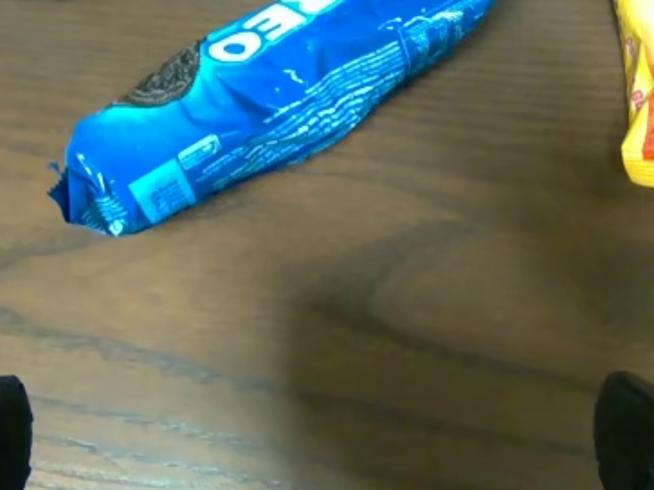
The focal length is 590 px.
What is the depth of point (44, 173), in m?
0.225
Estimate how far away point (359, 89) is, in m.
0.205
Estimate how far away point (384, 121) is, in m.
0.225
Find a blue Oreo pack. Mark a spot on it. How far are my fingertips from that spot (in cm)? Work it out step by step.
Where the fingertips would meet: pixel (303, 421), depth ≈ 9.5 cm
Blue Oreo pack: pixel (251, 101), depth ≈ 19.1 cm
Forward = object depth − fingertip depth = 19.1 − 9.5 = 9.6 cm
Right of the fingertips ≈ -1.7 cm
Down from the fingertips ≈ -6.9 cm
Straight-line distance = √(forward² + right² + down²) = √(9.6² + (-1.7)² + (-6.9)²) = 11.9 cm
